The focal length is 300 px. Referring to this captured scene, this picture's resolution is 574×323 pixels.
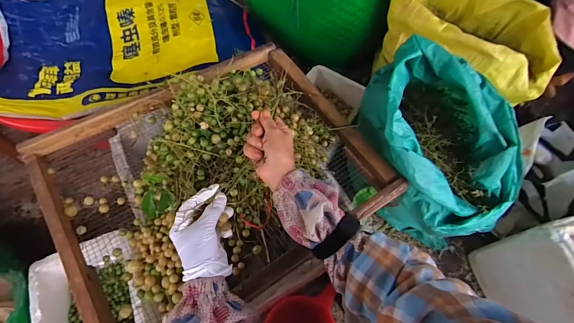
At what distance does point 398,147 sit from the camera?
53.3 cm

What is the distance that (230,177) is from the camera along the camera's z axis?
0.525 meters

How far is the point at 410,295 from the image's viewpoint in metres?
0.305

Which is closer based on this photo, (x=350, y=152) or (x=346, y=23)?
(x=350, y=152)

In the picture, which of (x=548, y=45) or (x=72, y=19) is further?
(x=72, y=19)

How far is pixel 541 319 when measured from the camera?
23.99 inches

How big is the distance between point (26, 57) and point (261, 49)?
0.706 metres

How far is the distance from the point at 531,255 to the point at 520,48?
0.541m

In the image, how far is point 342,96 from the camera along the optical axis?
39.63 inches

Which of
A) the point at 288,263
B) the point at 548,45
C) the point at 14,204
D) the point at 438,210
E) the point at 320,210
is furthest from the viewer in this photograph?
the point at 14,204

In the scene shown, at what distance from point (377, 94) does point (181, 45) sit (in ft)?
1.878

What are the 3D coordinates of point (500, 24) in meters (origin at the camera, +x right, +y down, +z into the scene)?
(0.597, -0.382, 0.838)

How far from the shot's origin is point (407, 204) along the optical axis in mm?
619

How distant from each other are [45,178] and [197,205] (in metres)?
0.347

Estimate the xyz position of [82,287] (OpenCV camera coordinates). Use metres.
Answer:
(-0.311, 0.191, 0.457)

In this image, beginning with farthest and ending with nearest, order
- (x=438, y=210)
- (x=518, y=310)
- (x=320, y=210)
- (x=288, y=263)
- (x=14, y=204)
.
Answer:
(x=14, y=204) → (x=518, y=310) → (x=438, y=210) → (x=288, y=263) → (x=320, y=210)

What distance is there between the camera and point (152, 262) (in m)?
0.499

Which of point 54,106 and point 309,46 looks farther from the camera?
point 309,46

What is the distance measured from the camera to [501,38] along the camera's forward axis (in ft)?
2.796

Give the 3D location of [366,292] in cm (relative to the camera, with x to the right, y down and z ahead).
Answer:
(9.3, 15.4, 35.4)

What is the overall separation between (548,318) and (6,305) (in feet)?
3.271

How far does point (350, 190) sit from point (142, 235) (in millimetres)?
548

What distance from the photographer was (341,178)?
2.790 feet
